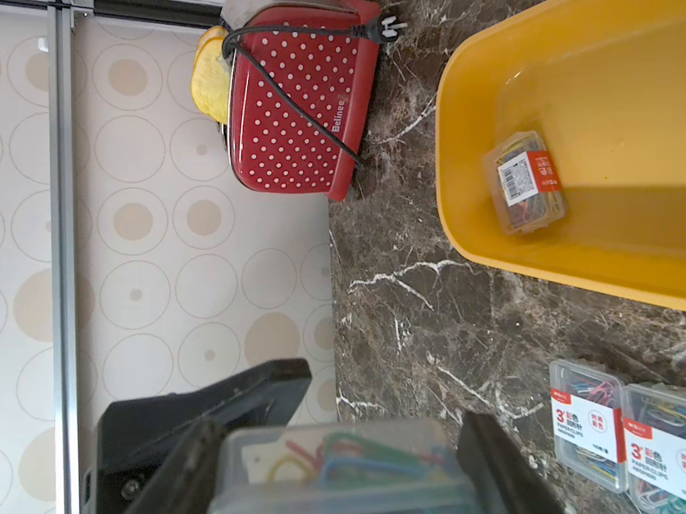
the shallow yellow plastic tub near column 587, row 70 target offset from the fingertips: 6.8 in to the right, 0.9 in up and 10.0 in forward
